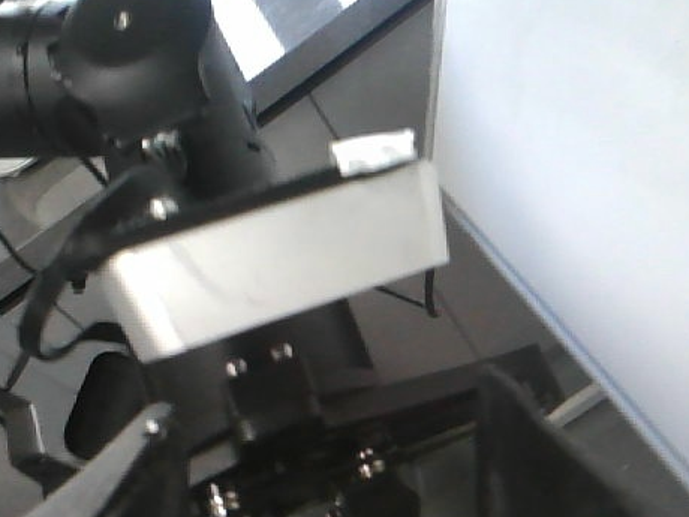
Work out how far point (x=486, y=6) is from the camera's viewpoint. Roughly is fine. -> 65 cm
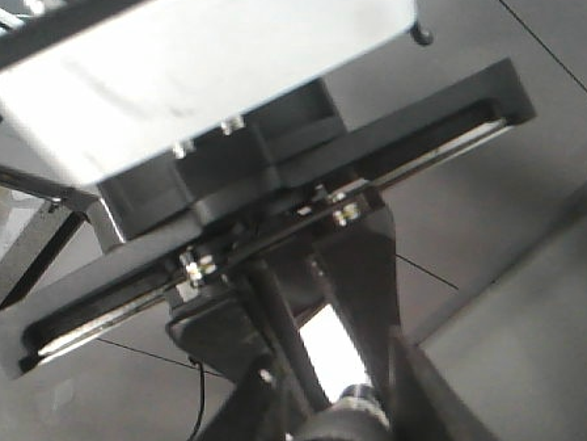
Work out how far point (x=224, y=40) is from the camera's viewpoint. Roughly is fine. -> 10 cm
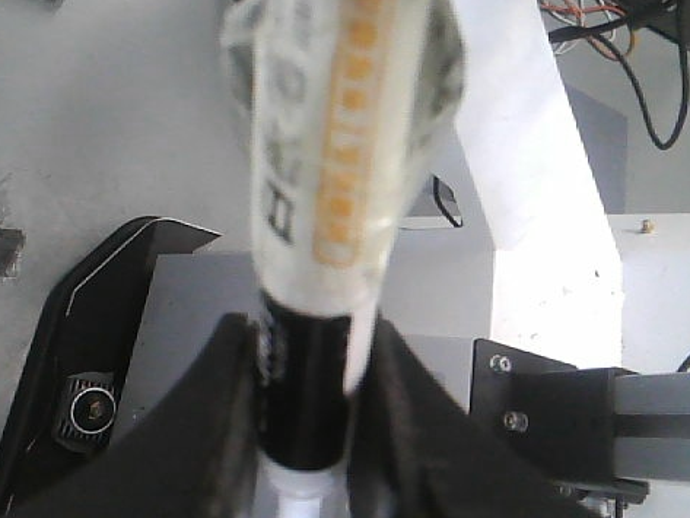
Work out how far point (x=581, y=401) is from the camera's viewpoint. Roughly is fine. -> 31 cm
